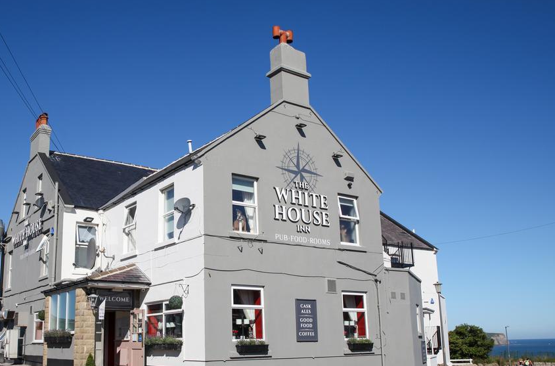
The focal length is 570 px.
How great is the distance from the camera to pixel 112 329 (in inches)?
793

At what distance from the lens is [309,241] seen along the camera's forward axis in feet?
61.4

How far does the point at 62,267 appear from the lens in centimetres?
2324

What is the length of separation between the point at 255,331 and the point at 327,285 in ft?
10.7

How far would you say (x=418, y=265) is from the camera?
34.9m

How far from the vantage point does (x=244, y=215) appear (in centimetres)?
1749

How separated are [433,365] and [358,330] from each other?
29.8 feet

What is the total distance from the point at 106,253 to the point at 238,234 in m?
7.24

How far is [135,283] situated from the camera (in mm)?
18025

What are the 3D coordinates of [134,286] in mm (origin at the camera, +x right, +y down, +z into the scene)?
(-4506, 3284, 17992)

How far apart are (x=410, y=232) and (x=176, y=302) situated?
2438cm

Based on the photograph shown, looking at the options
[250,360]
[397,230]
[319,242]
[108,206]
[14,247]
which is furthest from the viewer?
[397,230]

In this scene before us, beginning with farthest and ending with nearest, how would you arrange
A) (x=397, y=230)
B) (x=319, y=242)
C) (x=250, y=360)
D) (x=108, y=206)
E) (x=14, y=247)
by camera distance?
1. (x=397, y=230)
2. (x=14, y=247)
3. (x=108, y=206)
4. (x=319, y=242)
5. (x=250, y=360)

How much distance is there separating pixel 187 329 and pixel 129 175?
46.5 ft

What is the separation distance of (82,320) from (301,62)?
1156 centimetres

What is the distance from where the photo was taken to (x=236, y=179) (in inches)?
691

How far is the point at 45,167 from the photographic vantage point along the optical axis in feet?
85.0

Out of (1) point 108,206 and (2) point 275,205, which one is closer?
(2) point 275,205

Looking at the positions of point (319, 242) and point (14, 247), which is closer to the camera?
point (319, 242)

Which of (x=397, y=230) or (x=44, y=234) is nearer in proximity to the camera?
(x=44, y=234)

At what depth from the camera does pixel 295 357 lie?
17200mm

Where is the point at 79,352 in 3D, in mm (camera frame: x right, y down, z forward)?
(-6137, 5263, 17634)

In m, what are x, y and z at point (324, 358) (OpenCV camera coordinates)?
(1.48, 5.55, 17.94)
